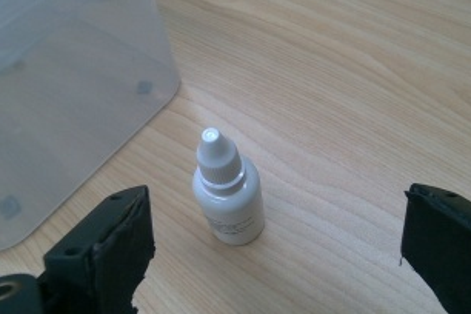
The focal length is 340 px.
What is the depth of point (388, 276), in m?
0.172
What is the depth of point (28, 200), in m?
0.185
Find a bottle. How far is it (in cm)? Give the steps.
Location: (228, 193)
Opposite edges: (197, 200), (258, 171)
Span in the image = √((258 − 197)² + (200 − 171)²) = 68 px
Real span ≈ 3.0 cm
Distance from the camera = focal length × real span / span in the image = 340 × 3.0 / 68 = 15.0 cm
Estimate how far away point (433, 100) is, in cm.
22.3
